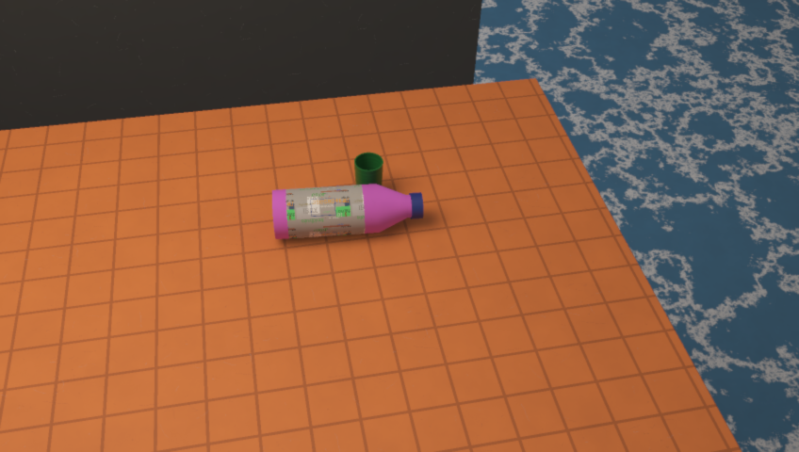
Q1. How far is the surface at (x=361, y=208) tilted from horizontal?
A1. Around 45 deg.

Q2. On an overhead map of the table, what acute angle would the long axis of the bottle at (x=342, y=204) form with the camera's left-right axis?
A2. Around 7 deg.

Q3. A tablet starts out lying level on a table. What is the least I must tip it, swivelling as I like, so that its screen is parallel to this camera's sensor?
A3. Around 45 deg.

